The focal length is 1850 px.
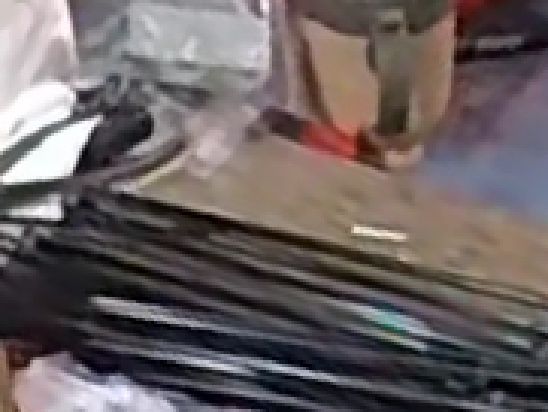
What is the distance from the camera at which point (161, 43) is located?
91.8 cm

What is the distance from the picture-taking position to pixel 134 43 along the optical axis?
3.006ft

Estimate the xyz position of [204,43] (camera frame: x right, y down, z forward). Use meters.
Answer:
(-0.035, -0.081, 0.922)

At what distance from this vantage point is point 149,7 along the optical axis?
927 mm

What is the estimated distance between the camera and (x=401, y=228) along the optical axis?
832 millimetres

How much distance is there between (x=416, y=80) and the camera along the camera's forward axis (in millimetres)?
954

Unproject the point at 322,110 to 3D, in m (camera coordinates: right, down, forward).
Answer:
(0.024, -0.049, 0.945)

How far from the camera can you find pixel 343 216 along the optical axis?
2.732ft

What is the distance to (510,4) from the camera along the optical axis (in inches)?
43.89

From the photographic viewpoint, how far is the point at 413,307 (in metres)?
0.749

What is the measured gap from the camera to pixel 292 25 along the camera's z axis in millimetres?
946
